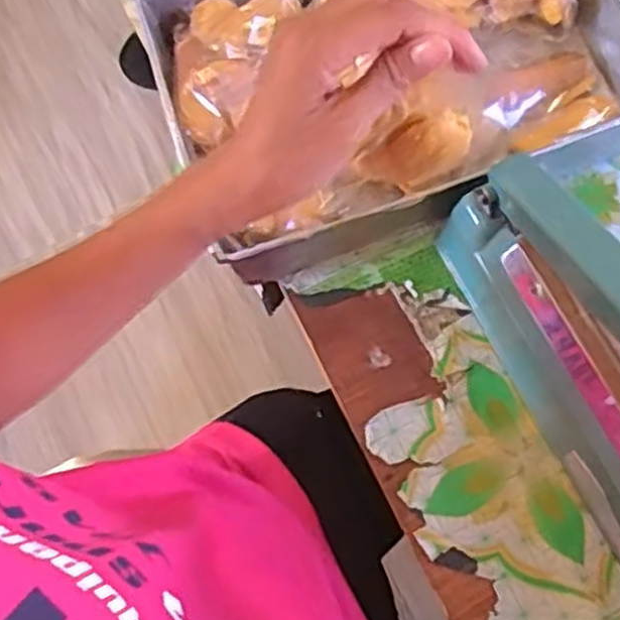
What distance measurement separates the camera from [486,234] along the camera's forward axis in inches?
19.46

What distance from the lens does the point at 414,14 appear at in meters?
0.306

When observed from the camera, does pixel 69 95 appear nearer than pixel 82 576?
No

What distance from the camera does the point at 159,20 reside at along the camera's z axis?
0.615 meters

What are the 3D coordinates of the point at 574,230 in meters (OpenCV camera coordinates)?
(0.150, -0.045, 0.413)

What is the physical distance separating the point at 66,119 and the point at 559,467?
121.3cm

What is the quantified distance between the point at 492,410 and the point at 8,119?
4.126ft

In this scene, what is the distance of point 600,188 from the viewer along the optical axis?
1.853ft

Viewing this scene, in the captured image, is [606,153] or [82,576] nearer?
[82,576]

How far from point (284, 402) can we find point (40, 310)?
0.981 ft

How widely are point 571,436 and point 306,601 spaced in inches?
7.54

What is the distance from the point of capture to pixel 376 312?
1.823 ft

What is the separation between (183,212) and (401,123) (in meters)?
0.114

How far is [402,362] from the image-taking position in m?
0.542

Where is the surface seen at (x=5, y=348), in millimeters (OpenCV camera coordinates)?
(-142, 17, 390)

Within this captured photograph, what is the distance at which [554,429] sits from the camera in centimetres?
49.2

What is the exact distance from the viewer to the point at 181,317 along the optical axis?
122.2cm

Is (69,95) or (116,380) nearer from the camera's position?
(116,380)

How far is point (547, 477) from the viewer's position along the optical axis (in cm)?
50.5

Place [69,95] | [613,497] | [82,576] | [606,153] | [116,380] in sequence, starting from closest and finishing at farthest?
[82,576]
[613,497]
[606,153]
[116,380]
[69,95]

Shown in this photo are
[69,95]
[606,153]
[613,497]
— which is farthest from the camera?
[69,95]

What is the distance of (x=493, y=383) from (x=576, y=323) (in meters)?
0.091

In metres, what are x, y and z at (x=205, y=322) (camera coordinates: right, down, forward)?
(-0.156, 0.015, 1.226)
